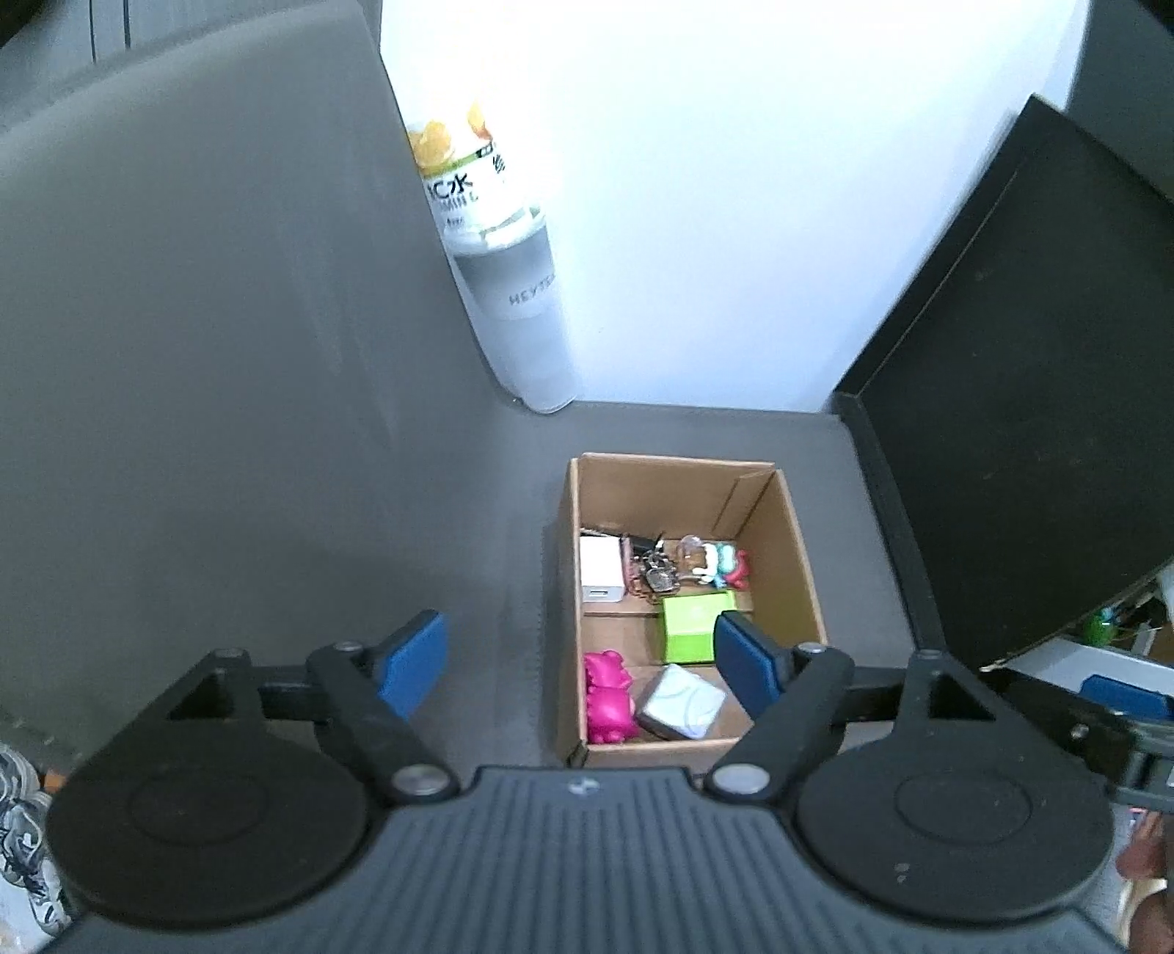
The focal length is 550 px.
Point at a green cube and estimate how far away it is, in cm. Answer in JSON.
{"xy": [693, 623], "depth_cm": 34.0}
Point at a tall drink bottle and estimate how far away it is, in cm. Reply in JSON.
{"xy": [505, 294], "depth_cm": 34.4}
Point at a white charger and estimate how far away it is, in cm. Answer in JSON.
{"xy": [602, 569], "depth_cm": 36.7}
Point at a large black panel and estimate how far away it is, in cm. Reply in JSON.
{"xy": [1028, 441], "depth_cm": 32.4}
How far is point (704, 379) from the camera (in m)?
0.497
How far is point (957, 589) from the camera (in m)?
0.390
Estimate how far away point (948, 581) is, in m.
0.399
